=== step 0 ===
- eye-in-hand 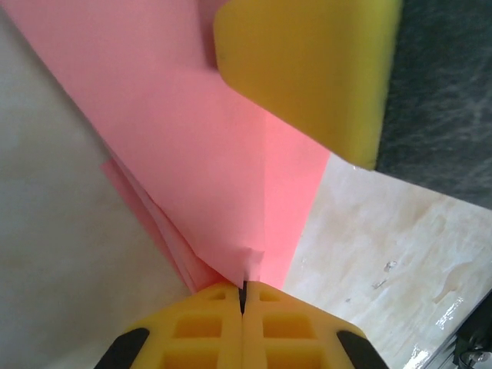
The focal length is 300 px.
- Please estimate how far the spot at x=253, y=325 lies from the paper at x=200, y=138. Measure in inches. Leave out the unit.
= 1.8
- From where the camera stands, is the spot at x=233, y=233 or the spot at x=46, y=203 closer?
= spot at x=46, y=203
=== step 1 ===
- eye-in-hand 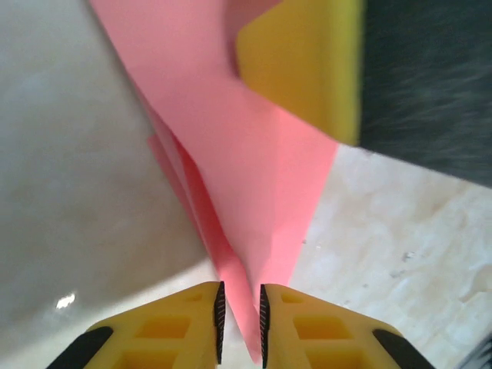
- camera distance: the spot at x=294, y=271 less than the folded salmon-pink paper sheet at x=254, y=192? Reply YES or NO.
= NO
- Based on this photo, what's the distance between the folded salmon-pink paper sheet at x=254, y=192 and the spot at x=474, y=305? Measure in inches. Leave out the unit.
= 8.6
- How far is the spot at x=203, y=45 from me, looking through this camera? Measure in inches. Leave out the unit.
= 3.3
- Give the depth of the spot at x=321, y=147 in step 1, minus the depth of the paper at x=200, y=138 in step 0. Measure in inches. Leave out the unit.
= 1.5
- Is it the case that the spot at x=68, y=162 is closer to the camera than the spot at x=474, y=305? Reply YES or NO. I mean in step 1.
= YES
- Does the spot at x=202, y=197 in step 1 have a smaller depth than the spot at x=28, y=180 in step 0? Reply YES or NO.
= NO
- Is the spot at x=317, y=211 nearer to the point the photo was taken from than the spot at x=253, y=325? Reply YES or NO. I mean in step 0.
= NO
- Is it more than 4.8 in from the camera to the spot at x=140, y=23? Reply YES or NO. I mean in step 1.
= NO
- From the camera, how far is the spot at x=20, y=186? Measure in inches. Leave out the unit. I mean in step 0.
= 2.4
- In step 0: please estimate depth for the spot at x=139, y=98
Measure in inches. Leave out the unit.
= 2.5
